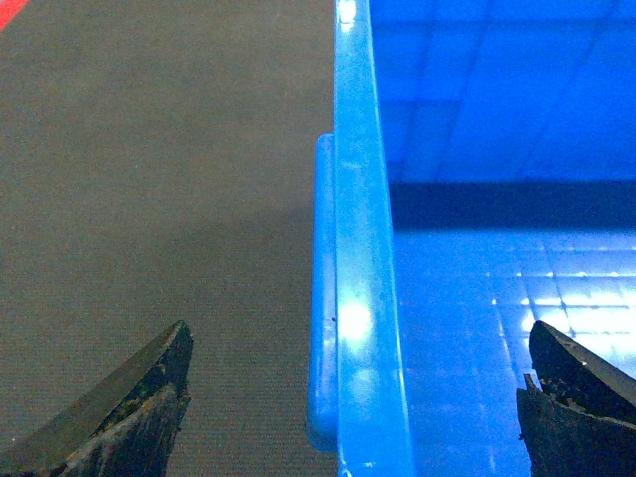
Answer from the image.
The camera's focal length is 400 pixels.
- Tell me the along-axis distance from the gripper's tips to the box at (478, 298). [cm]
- That'd be 14.4 centimetres.
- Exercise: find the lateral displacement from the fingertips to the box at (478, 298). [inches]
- From here, 3.8 inches right.
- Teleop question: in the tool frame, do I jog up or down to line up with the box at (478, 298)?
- Go down.
